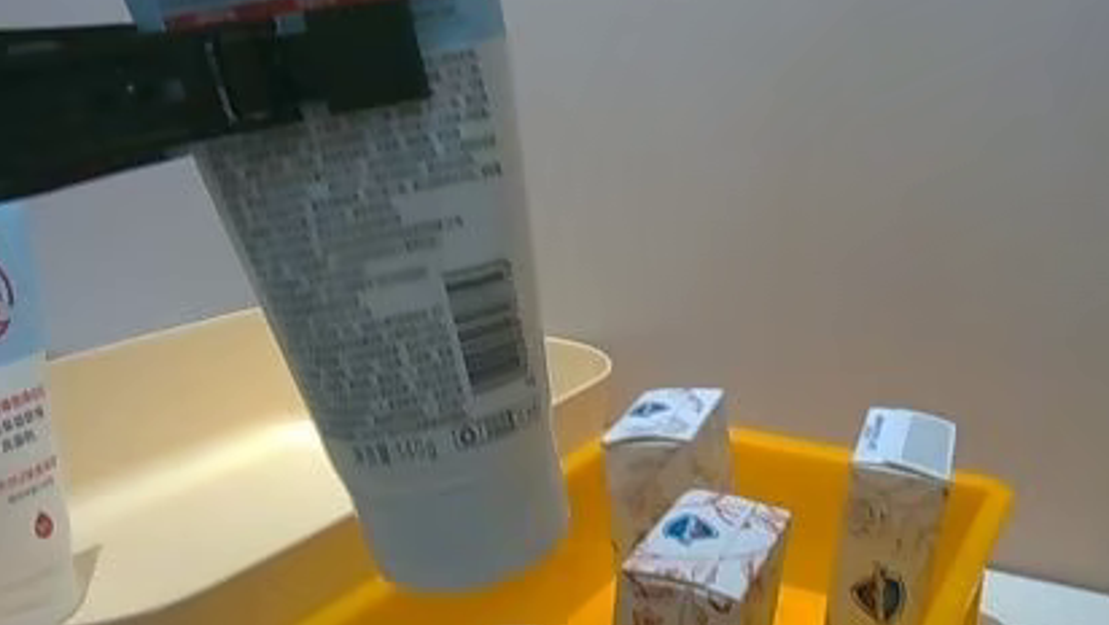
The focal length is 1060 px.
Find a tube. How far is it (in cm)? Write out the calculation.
Pixel: (378, 224)
Edge pixels: (223, 215), (509, 89)
Apparent span = sqrt((509 - 223)^2 + (215 - 89)^2) = 313 px
Real span: about 5.8 cm
Distance = focal length * real span / apparent span = 1060 * 5.8 / 313 = 19.6 cm
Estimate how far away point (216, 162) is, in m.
0.19
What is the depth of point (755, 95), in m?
0.50
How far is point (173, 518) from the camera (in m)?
0.54
